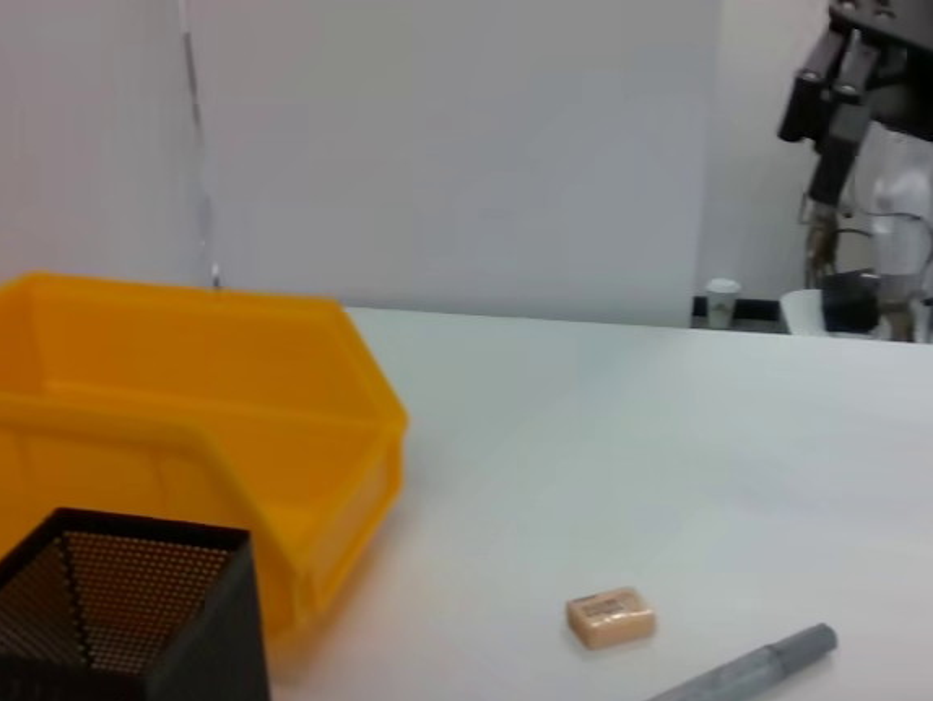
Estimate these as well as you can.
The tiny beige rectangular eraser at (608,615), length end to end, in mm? About 36 mm
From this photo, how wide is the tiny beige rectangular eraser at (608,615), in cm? About 2.3 cm
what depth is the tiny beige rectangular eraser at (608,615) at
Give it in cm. About 43.0 cm
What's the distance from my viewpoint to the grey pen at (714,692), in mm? About 389 mm
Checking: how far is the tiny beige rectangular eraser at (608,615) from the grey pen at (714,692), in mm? About 56 mm
